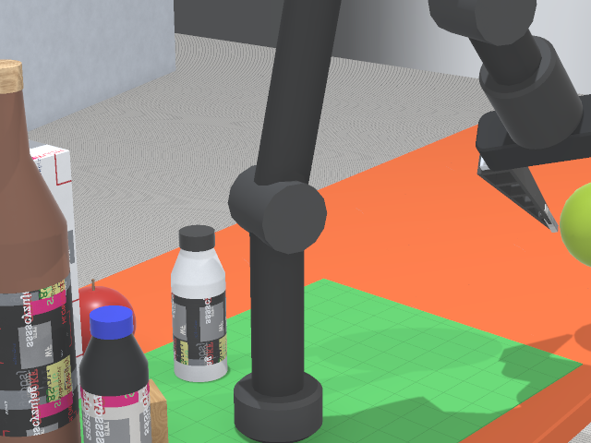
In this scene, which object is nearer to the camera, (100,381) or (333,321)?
(100,381)

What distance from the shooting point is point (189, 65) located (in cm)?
620.6

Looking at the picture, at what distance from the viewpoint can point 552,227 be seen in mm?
1113

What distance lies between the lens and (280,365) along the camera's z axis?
3.140 feet

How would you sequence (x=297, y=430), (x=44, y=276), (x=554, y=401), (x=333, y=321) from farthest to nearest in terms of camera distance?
1. (x=333, y=321)
2. (x=554, y=401)
3. (x=297, y=430)
4. (x=44, y=276)

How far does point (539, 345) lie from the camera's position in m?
1.138

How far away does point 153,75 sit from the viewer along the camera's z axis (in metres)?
5.893

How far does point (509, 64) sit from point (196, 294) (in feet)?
1.048

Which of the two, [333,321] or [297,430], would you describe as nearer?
[297,430]

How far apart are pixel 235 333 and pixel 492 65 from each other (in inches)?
14.91

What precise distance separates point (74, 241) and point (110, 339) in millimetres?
149

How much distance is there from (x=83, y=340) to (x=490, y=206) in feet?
2.027

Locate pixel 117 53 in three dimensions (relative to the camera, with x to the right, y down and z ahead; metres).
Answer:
(-0.785, -0.740, 5.573)

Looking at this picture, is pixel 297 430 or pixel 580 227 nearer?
pixel 297 430

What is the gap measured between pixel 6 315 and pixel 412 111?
14.897ft

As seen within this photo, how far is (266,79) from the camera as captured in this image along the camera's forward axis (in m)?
5.892

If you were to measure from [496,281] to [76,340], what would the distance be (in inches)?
18.35

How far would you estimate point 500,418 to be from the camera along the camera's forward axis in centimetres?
100.7

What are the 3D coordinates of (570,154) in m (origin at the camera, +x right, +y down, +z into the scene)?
(0.216, -0.053, 0.994)

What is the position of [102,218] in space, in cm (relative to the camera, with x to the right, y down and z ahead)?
(-61.4, -1.0, 402.1)

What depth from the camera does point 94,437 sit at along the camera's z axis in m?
0.891

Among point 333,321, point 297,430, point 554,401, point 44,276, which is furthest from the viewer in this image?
point 333,321

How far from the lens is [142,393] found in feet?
2.917
